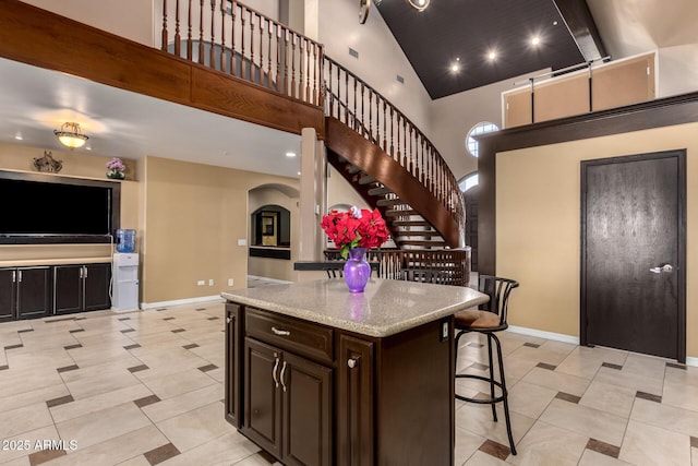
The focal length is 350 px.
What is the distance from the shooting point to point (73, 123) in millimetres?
4359

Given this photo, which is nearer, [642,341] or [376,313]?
[376,313]

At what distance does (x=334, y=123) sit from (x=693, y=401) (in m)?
4.73

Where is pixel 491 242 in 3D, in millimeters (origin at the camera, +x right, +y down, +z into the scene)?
(1898, 131, 4730)

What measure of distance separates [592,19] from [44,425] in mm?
7130

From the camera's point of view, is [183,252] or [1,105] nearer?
[1,105]

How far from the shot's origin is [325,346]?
156cm

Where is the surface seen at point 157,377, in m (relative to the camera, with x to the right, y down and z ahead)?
(-1.72, 1.29, 3.18)

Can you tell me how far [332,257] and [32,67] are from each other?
12.9 ft

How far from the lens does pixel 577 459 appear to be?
78.3 inches

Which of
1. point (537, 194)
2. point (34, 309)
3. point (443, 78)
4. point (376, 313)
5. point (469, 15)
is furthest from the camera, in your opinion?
point (443, 78)

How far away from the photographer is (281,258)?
9242 mm

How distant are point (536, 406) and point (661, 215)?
2480 mm

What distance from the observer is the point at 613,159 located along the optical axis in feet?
12.6

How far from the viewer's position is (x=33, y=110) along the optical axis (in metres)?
3.92

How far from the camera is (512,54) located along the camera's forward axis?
8.62 meters

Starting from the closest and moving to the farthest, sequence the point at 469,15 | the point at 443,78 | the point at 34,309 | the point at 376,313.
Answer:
the point at 376,313, the point at 34,309, the point at 469,15, the point at 443,78

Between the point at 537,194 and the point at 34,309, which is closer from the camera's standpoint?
the point at 537,194

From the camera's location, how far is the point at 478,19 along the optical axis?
8227 mm

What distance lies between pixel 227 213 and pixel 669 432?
6.81 m

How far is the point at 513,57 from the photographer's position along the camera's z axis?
28.5ft

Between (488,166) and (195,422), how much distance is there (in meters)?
4.36

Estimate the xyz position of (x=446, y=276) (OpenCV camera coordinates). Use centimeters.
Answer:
(165, 74, 598)
